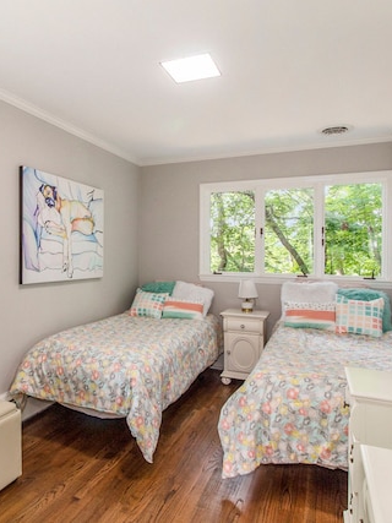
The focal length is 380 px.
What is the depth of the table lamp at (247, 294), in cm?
399.3
